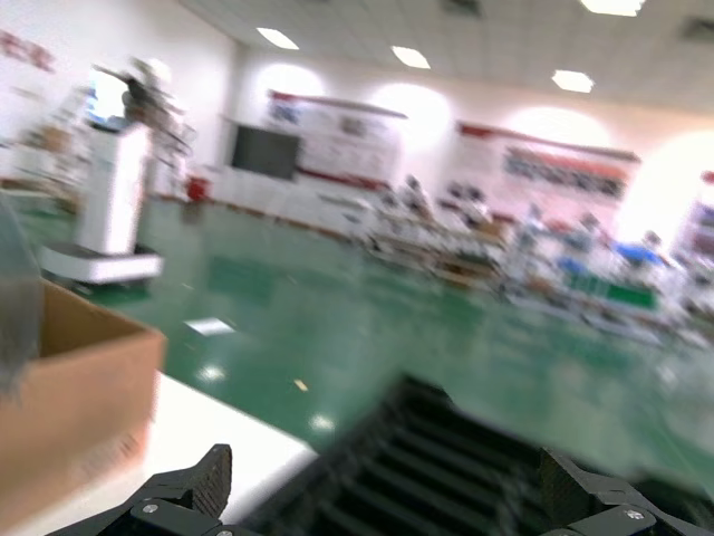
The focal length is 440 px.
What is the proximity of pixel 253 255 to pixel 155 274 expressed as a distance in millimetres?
1709

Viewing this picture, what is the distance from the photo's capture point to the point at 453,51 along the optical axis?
249.74 inches

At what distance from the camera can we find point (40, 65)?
5487mm

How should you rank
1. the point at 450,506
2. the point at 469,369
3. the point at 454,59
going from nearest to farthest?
the point at 450,506
the point at 469,369
the point at 454,59

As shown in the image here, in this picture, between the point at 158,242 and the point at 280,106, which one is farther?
the point at 280,106

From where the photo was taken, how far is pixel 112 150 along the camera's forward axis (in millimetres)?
2773

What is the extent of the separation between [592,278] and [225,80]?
7.079m

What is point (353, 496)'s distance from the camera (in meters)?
0.369

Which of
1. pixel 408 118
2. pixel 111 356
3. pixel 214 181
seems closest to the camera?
pixel 111 356

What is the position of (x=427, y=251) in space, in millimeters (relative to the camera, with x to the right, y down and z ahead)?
(1047, -294, 6707)

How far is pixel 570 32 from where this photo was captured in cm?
496.9

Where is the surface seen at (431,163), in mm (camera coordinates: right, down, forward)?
(1183, -1770, 7209)

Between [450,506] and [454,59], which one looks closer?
[450,506]

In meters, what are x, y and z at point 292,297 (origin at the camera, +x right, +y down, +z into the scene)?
(-0.594, 0.237, 3.919)

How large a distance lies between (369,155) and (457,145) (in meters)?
1.480

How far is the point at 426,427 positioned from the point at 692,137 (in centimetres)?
755.1

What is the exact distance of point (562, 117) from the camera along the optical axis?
661.6cm

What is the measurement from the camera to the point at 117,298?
2914mm

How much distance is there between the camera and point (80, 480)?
1.477 feet

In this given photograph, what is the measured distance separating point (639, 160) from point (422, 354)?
5.215 metres

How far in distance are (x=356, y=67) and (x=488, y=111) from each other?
2416 millimetres

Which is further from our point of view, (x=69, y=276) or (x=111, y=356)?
(x=69, y=276)

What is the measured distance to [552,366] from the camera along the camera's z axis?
377.5 cm
